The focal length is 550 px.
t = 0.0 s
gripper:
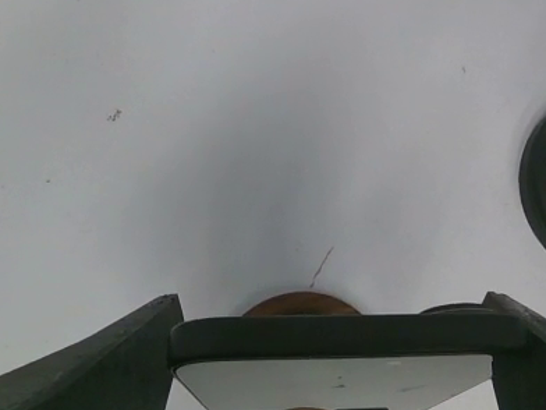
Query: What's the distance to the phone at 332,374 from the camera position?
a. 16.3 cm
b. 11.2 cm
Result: b
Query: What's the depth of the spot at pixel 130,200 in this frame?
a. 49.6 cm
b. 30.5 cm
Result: b
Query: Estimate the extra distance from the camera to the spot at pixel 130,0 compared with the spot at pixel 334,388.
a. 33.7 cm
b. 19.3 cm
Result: b
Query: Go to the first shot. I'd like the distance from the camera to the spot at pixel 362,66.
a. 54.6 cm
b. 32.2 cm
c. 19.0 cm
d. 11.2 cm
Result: b
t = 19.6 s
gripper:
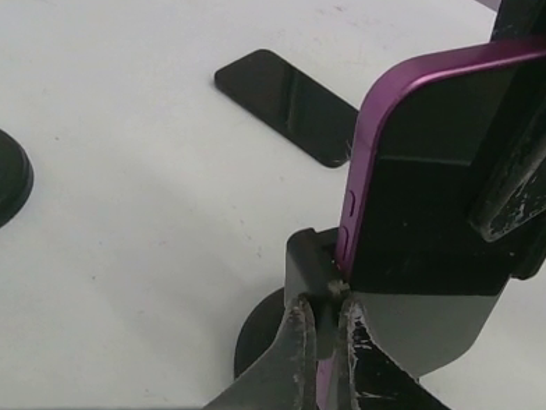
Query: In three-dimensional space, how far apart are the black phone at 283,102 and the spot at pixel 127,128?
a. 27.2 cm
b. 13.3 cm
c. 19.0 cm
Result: b
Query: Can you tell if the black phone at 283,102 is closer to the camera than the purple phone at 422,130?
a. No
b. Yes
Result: a
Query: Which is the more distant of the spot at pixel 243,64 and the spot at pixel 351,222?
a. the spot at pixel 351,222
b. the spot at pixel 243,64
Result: b
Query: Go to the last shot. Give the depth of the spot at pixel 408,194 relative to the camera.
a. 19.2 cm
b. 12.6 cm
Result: b
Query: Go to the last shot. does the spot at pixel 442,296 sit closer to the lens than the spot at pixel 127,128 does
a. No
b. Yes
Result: b
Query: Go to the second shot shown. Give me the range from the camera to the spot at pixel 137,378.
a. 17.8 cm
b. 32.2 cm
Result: b
